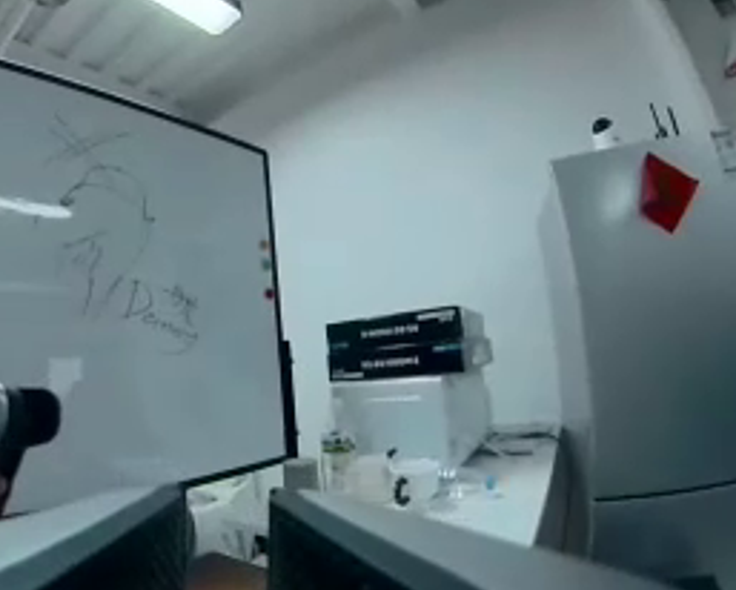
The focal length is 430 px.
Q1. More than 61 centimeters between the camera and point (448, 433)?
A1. yes

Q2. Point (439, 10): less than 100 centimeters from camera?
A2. no

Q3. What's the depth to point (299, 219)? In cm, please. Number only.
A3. 230.5

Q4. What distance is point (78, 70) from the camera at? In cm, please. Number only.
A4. 202.4

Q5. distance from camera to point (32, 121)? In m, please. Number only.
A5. 0.638

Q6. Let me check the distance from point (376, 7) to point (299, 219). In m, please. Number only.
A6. 1.282

